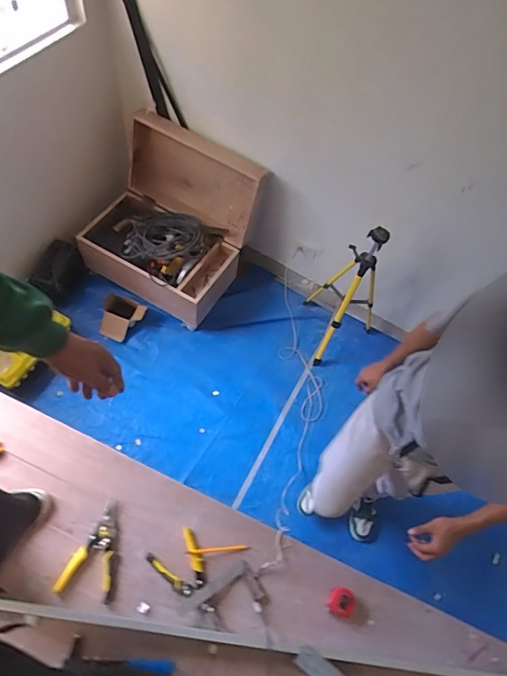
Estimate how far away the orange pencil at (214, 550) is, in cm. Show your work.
Opposite edges: (185, 552), (250, 548)
True size parallel to the image plane ≈ 16.8 cm
Size in the image = sqrt((250 - 185)^2 + (552 - 548)^2) = 65 px
Focal length ≈ 450 px
Distance from the camera = focal length * true size / size in the image = 450 * 16.8 / 65 = 116.3 cm
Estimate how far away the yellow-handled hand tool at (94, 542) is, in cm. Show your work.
Opposite edges: (119, 511), (102, 600)
True size parallel to the image plane ≈ 23.4 cm
Size in the image = sqrt((119 - 102)^2 + (600 - 511)^2) = 91 px
Distance from the camera = focal length * true size / size in the image = 450 * 23.4 / 91 = 115.7 cm
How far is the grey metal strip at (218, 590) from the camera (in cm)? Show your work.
Opposite edges: (180, 608), (268, 598)
True size parallel to the image plane ≈ 22.3 cm
Size in the image = sqrt((268 - 180)^2 + (608 - 598)^2) = 89 px
Distance from the camera = focal length * true size / size in the image = 450 * 22.3 / 89 = 112.8 cm
